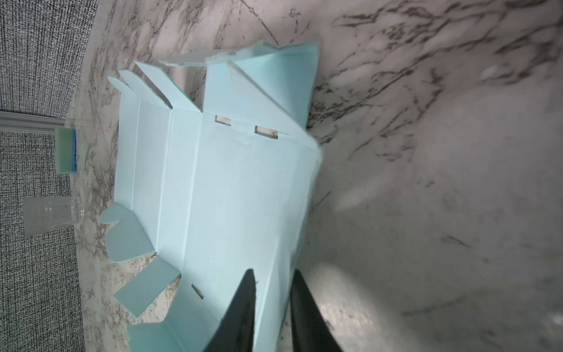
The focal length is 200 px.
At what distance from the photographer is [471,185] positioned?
7.0 centimetres

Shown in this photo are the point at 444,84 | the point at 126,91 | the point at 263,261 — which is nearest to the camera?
the point at 444,84

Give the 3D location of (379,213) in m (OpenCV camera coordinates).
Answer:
(0.048, 0.019, 0.089)

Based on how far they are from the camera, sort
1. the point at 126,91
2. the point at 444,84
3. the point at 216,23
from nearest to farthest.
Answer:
the point at 444,84 < the point at 216,23 < the point at 126,91

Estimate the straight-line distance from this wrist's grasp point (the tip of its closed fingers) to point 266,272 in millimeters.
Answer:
33

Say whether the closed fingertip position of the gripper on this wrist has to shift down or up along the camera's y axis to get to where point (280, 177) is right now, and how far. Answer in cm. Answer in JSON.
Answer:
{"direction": "up", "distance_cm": 4.6}

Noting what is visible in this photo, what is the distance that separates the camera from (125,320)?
0.31 m

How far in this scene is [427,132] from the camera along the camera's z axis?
77 millimetres

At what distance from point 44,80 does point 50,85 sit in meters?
0.02

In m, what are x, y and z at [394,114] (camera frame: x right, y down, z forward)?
(0.052, -0.021, 0.084)

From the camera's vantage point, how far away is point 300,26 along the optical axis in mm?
110

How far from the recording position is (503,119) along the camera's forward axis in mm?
65

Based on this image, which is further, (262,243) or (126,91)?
(126,91)

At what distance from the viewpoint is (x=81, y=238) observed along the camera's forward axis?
0.50 metres

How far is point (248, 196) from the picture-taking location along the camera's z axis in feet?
0.43

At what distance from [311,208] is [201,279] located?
122 millimetres

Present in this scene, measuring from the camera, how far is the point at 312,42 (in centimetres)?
10.5

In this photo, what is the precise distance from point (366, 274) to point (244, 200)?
0.264 feet

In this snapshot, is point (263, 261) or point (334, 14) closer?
point (334, 14)

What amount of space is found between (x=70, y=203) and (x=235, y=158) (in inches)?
23.29

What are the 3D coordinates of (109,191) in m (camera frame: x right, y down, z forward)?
(-0.283, 0.038, 0.342)

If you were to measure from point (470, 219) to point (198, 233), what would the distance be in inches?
6.63

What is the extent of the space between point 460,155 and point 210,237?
15.7 centimetres

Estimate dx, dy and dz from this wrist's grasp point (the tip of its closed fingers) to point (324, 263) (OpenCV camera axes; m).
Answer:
(0.028, -0.003, 0.011)

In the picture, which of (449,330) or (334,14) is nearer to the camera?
(449,330)

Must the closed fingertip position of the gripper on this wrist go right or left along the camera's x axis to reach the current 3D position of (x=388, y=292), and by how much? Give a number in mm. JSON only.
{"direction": "right", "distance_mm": 52}

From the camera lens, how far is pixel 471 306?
0.234 ft
